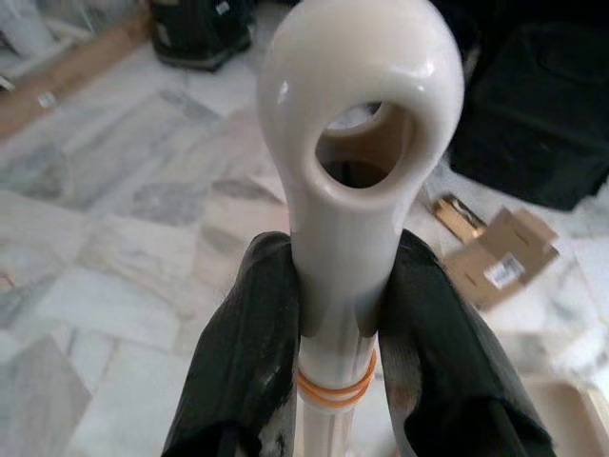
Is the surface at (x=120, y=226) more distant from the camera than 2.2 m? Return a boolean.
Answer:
False
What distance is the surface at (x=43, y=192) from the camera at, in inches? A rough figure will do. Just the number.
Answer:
41
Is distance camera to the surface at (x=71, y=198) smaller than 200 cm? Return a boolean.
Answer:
True
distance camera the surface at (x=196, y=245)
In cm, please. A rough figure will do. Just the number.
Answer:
94
